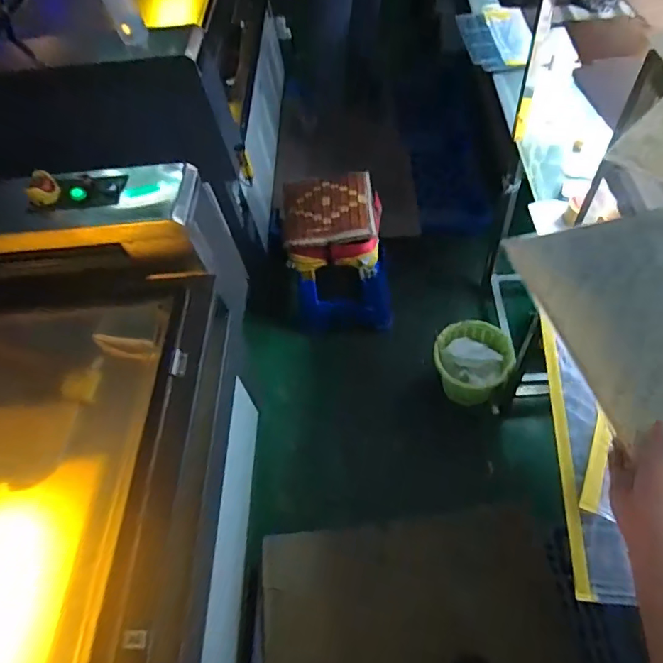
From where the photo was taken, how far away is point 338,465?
1.652 metres

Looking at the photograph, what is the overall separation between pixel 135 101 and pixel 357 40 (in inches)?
49.01

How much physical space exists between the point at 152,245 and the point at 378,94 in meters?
1.477

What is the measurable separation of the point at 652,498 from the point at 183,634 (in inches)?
28.18

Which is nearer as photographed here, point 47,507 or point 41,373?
point 47,507

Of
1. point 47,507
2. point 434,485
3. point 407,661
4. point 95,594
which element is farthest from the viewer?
point 434,485

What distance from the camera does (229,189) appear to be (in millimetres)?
1565

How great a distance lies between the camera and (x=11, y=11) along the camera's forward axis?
1732 mm

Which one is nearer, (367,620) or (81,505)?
(81,505)

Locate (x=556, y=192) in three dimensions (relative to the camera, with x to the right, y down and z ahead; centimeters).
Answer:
(58.6, -36.2, 121.0)

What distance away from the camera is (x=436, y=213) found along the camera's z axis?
7.229 feet

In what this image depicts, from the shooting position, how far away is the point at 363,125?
80.39 inches

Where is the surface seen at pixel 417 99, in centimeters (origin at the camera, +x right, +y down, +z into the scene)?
(39.5, -105.6, 217.0)

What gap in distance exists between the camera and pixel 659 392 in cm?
58.8

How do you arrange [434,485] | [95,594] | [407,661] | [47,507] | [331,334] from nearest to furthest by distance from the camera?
[95,594], [47,507], [407,661], [434,485], [331,334]

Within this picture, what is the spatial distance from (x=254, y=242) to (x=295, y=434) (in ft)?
2.444

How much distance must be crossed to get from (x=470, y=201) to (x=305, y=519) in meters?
1.491

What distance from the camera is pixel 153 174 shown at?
1102mm

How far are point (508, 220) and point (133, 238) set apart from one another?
43.73 inches

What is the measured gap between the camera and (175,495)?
0.790m

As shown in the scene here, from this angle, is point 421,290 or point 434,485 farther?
point 421,290

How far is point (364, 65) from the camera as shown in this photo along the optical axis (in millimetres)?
2062

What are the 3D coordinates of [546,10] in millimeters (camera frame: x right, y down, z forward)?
(493, -733, 1059)
